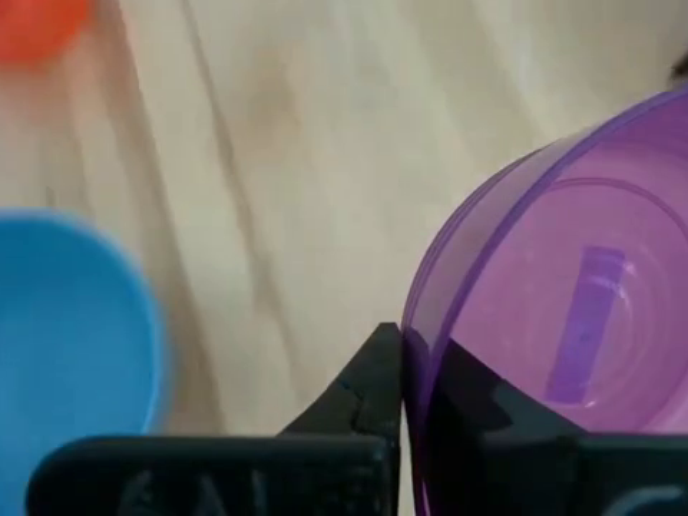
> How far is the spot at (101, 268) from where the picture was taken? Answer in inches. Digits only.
8.8
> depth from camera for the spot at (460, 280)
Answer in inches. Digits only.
3.2
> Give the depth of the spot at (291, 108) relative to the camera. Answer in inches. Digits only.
11.7
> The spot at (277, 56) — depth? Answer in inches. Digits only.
12.1
